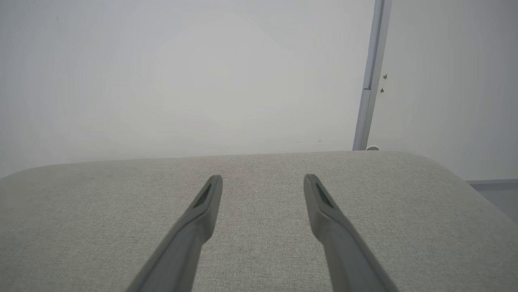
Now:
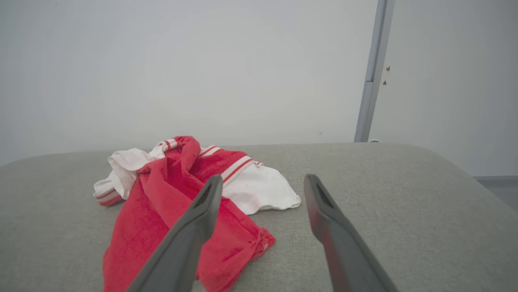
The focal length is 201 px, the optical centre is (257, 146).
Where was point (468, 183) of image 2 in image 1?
[465, 192]
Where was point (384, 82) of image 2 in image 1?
[381, 90]
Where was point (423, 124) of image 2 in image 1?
[421, 130]
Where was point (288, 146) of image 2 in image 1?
[287, 156]
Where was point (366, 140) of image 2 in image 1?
[364, 148]
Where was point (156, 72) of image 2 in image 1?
[156, 83]
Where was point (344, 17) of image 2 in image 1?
[341, 27]
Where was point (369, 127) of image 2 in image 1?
[368, 134]
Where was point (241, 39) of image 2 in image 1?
[240, 50]
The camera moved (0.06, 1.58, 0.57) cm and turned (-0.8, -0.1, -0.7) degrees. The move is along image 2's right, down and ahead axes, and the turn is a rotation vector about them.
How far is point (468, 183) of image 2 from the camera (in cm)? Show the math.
Same point in image 1: (465, 192)
Lens distortion: too large to triangulate
Depth by eye ≈ 30.1 cm
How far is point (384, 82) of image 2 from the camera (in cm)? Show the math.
Same point in image 1: (381, 90)
Lens distortion: small
With the camera's turn undone = (381, 90) rotated by (0.8, 0.1, 0.7) degrees = (383, 88)
Disparity in y = 88 − 82 = 6 px, too small to triangulate
Depth by eye ≈ 57.0 cm
